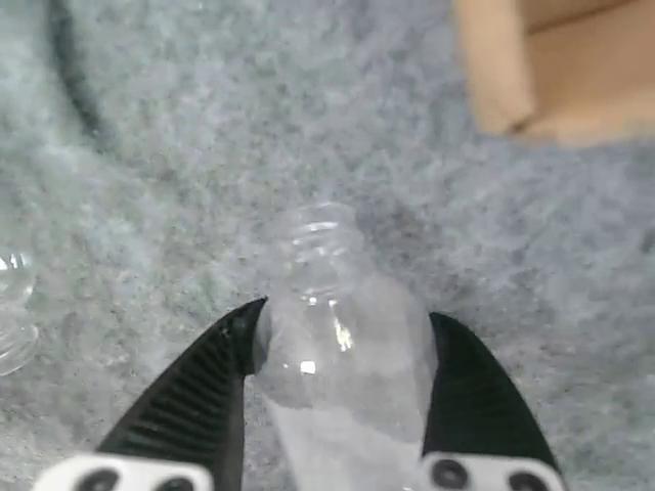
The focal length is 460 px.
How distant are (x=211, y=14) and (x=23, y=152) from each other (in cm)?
7.0

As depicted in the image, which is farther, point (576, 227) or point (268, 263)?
point (268, 263)

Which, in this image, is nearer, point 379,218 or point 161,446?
point 161,446

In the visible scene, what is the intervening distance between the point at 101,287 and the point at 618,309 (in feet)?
0.48

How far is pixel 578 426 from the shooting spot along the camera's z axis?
5.08 inches

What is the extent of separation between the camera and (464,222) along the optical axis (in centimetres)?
11.1

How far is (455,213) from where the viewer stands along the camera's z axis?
11.1 centimetres

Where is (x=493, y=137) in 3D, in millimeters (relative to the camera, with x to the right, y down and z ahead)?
(34, -24, 102)

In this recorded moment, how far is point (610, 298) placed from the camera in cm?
11.2

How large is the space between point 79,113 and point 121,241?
3.7cm

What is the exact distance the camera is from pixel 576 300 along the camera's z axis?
11.3cm

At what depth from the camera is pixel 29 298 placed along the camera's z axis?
155 millimetres

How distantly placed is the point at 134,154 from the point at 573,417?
0.14 metres

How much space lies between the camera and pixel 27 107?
0.12 meters

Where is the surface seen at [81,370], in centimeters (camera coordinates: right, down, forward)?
(-9.1, 4.4, 16.5)

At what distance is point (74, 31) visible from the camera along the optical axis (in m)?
0.11

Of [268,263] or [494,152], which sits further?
[268,263]
